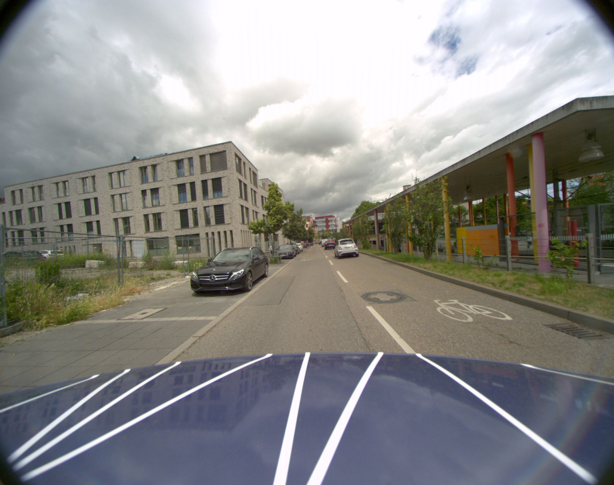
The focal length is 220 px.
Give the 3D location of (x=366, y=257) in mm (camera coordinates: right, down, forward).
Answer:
(4474, 959, 16448)

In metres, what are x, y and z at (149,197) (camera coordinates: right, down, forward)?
(-21.80, -6.55, 29.59)

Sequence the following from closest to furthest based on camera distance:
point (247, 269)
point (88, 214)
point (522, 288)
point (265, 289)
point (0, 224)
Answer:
point (522, 288), point (247, 269), point (265, 289), point (88, 214), point (0, 224)

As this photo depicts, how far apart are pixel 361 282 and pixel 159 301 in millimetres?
6960

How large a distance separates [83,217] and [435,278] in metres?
45.9

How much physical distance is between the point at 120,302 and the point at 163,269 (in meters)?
8.03

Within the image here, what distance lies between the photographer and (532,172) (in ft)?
28.2

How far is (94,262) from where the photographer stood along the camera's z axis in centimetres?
1559

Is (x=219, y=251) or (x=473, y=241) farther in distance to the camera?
(x=219, y=251)

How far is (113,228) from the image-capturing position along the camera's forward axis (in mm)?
31194

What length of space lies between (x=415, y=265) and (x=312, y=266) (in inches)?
249

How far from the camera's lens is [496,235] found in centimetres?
1021

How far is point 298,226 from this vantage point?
33.4m

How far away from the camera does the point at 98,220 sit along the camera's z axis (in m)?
31.8

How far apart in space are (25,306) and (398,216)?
14992 mm

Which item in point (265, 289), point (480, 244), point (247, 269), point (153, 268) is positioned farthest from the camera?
point (153, 268)

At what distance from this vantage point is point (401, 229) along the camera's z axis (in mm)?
14107

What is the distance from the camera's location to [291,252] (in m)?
21.2

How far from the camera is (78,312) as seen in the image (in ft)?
16.3

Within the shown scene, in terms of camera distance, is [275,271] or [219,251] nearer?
[275,271]

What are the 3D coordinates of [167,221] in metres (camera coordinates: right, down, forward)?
(-18.90, -3.13, 28.98)

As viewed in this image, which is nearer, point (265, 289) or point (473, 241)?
point (265, 289)

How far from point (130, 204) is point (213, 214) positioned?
1335cm
